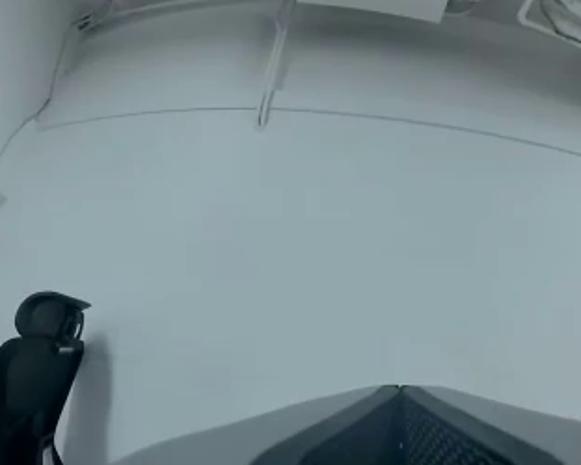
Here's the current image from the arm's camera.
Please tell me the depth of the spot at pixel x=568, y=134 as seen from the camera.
109.2 centimetres
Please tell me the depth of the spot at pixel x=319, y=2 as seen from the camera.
145.7 centimetres
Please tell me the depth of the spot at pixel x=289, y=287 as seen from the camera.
107.6 centimetres
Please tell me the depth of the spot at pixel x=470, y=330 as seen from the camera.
87.0 centimetres
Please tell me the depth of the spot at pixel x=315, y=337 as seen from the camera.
99.2 centimetres
